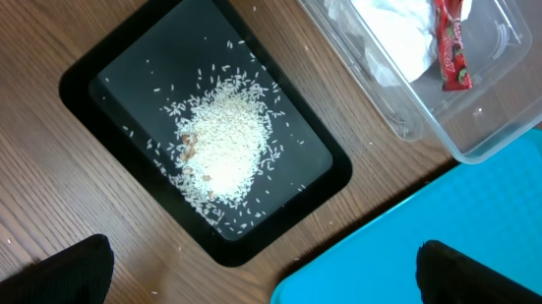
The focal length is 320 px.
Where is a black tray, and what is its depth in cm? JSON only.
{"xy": [168, 43], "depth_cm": 34.2}
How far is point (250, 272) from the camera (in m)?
0.41
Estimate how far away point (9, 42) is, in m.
0.33
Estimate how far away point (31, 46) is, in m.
0.33
